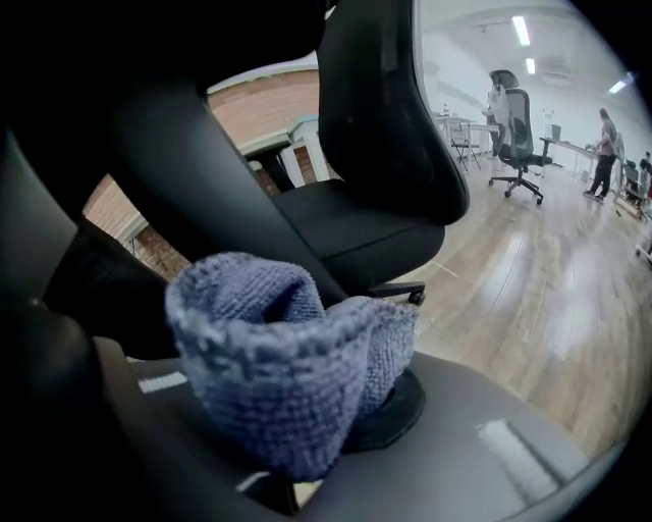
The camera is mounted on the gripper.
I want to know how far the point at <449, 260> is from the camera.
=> 26.3 inches
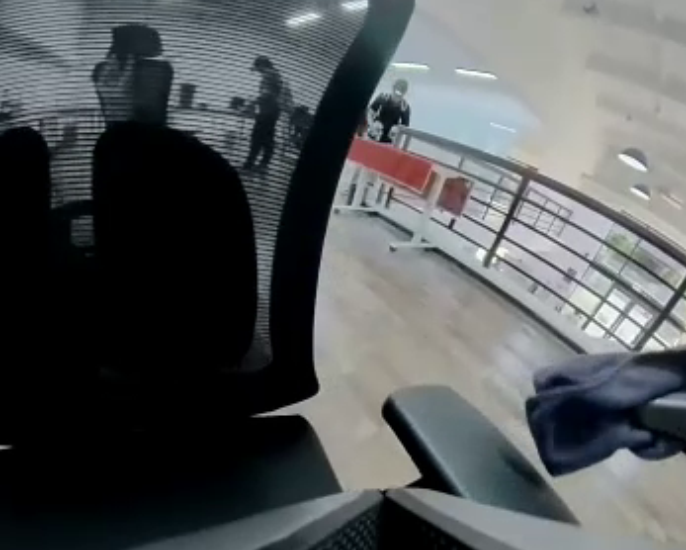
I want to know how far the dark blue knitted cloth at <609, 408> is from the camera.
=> 5.8 inches
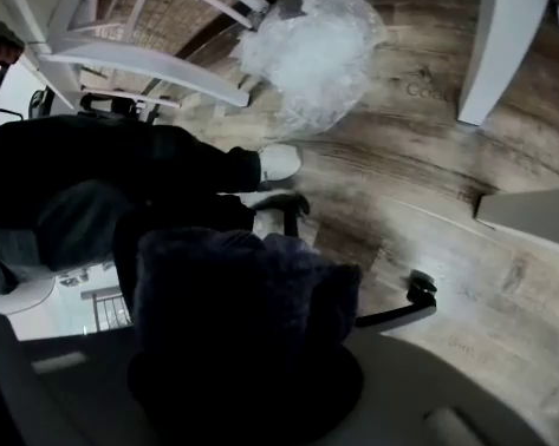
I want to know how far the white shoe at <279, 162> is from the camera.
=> 21.5 inches
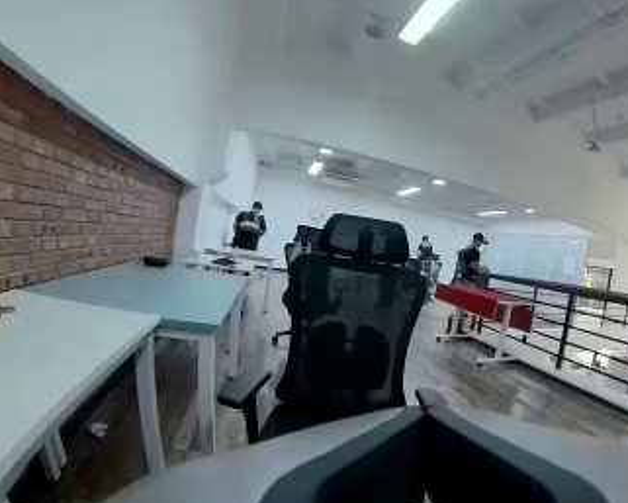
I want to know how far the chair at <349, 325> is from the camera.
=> 43.0 inches
